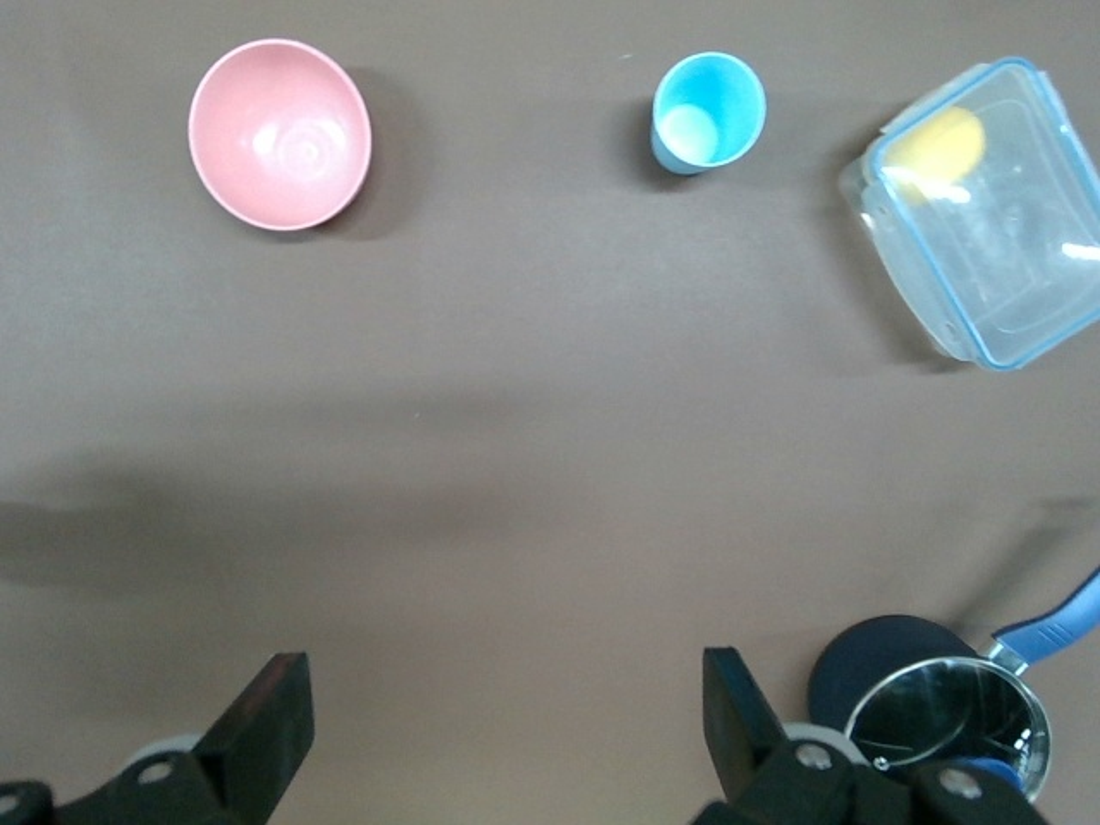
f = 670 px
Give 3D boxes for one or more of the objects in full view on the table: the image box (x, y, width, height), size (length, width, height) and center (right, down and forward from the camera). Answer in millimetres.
- blue cup: [651, 52, 116, 123]; [76, 74, 72]; [112, -217, 498] mm
- pink bowl: [189, 40, 182, 190]; [131, 126, 49]; [-201, -209, 512] mm

